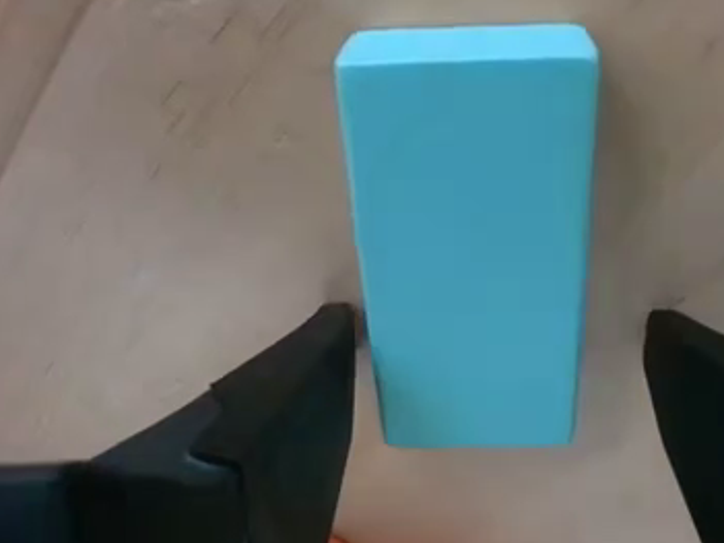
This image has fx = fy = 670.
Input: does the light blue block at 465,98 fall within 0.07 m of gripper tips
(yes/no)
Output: yes
